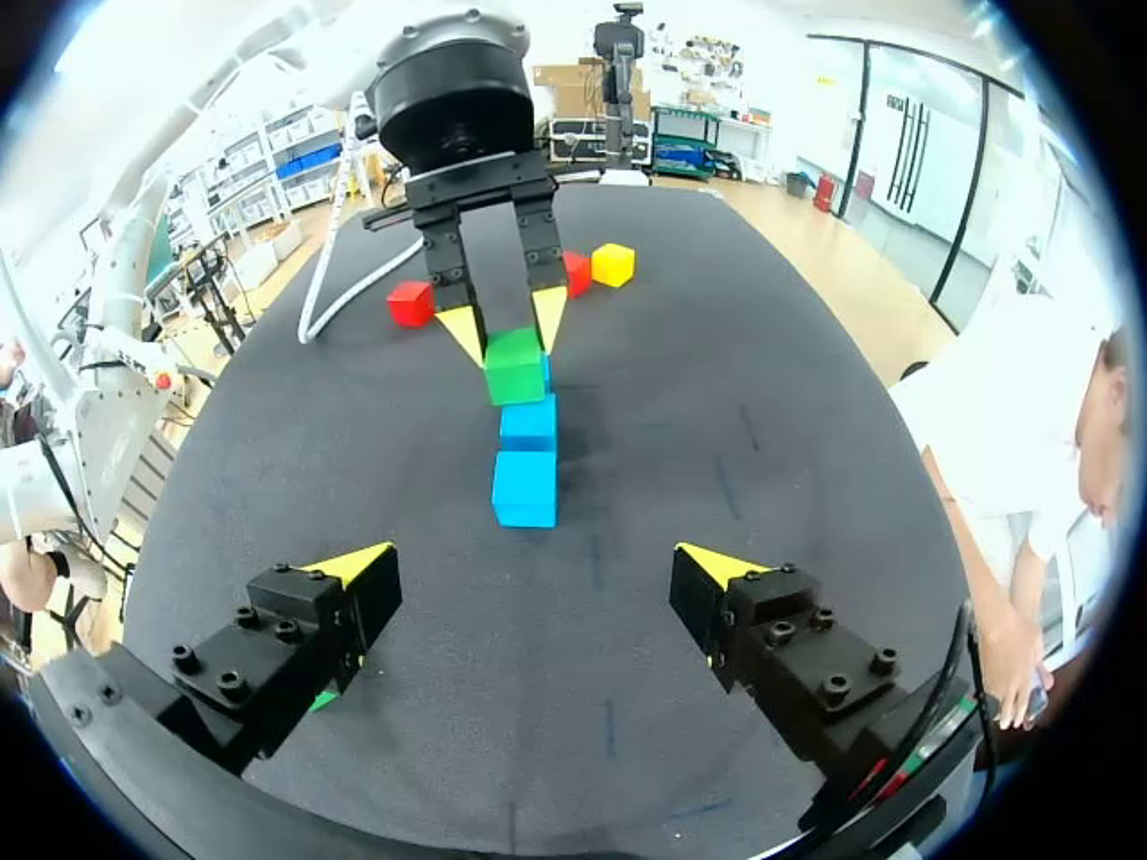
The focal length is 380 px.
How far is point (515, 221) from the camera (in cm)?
46.1
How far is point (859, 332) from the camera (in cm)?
153.5
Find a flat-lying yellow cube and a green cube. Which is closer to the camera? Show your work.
Flat-lying yellow cube: at (615, 260), depth ≈ 32.7 cm
Green cube: at (515, 377), depth ≈ 19.8 cm
Depths: 19.8 < 32.7
Closer to the camera: green cube
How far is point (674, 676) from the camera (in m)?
0.141
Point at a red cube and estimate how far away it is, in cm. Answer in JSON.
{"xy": [413, 300], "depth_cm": 29.5}
